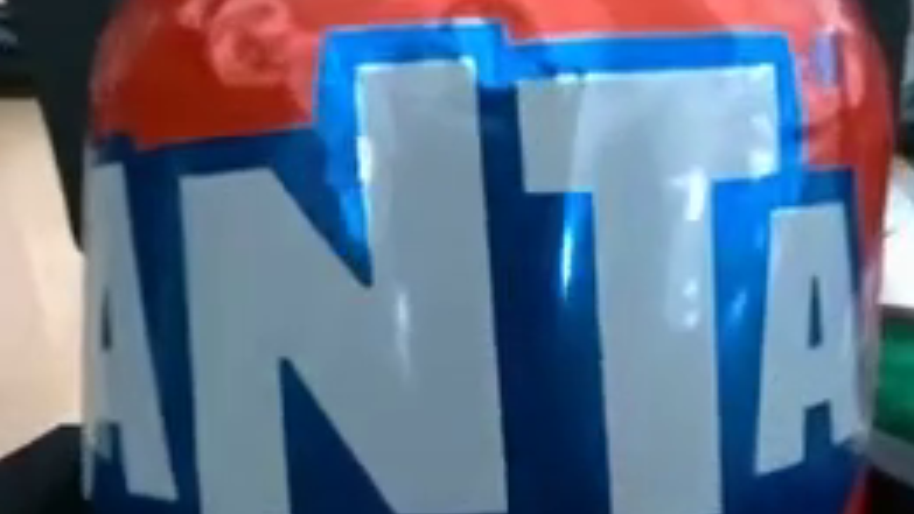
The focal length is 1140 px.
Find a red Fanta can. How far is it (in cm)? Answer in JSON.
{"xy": [492, 333], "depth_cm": 7.1}
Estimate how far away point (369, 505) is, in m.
0.072
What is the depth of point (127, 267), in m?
0.080
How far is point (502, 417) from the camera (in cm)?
7.2
